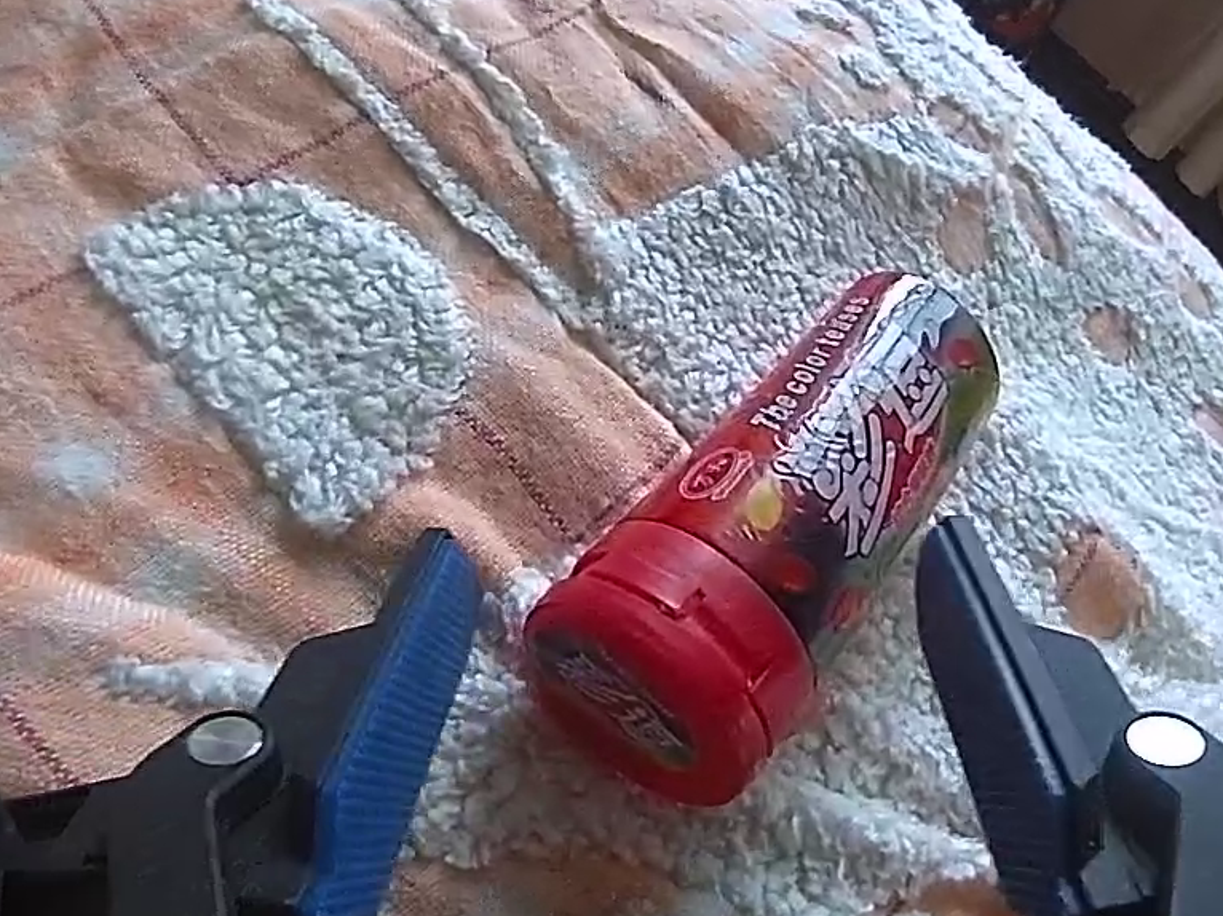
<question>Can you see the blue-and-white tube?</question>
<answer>No.</answer>
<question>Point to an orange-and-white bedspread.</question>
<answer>x=43, y=99</answer>
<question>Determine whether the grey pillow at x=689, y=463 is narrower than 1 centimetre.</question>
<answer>Grey pillow not visible.</answer>
